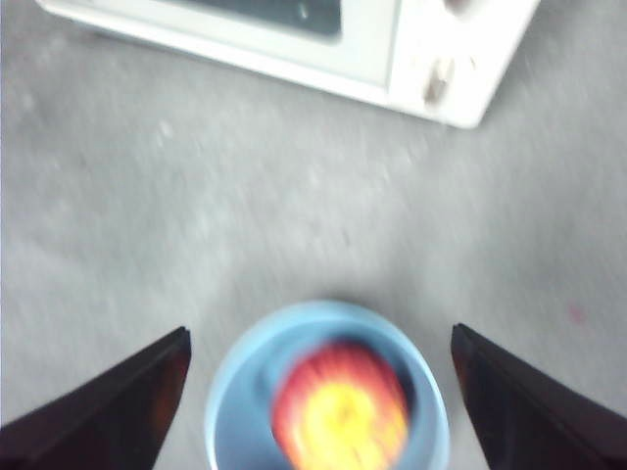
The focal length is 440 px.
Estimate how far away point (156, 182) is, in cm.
33.6
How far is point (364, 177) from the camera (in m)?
0.332
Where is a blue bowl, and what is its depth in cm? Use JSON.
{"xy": [238, 433], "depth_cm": 23.9}
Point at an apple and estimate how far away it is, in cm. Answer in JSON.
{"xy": [340, 418], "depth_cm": 21.5}
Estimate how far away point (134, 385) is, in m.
0.092
